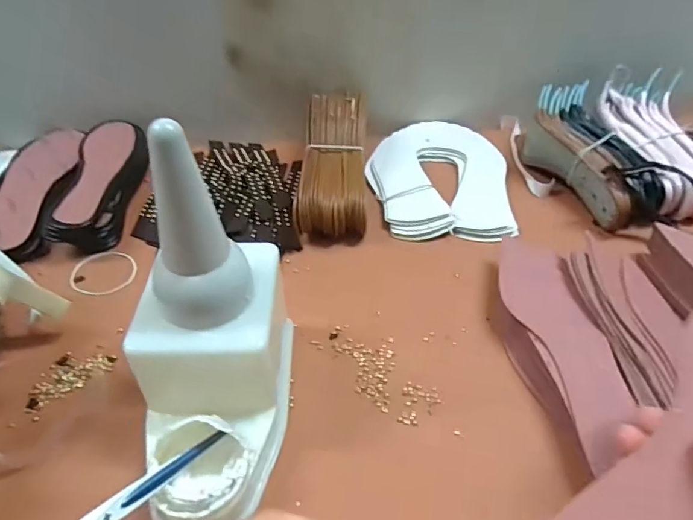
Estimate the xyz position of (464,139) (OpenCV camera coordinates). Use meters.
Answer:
(0.170, -0.174, 0.694)

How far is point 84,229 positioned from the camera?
1.769 ft

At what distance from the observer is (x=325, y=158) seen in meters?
0.589

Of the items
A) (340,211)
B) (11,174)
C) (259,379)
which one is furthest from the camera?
(11,174)

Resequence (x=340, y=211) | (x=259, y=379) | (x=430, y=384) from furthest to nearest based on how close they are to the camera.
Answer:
1. (x=340, y=211)
2. (x=430, y=384)
3. (x=259, y=379)

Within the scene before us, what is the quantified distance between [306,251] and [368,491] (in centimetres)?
27.1

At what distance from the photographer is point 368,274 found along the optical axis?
0.533 meters

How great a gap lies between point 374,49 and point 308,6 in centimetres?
10.4

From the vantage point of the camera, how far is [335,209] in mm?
539

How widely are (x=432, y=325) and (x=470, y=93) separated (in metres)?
0.407

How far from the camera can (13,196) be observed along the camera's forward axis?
0.572m

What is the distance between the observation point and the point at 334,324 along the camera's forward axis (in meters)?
0.480

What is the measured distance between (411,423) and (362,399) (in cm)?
4.5

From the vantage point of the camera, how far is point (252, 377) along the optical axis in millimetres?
357

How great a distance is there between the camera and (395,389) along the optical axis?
42.8 cm

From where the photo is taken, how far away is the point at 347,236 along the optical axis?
0.572m

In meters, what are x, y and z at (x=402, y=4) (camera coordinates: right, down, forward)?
(0.074, -0.338, 0.639)

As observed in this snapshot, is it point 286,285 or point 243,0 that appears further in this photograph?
point 243,0

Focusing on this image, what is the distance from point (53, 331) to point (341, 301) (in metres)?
0.273

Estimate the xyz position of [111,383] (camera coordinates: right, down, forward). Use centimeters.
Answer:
(-20.5, 10.8, 42.1)

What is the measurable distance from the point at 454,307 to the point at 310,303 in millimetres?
147
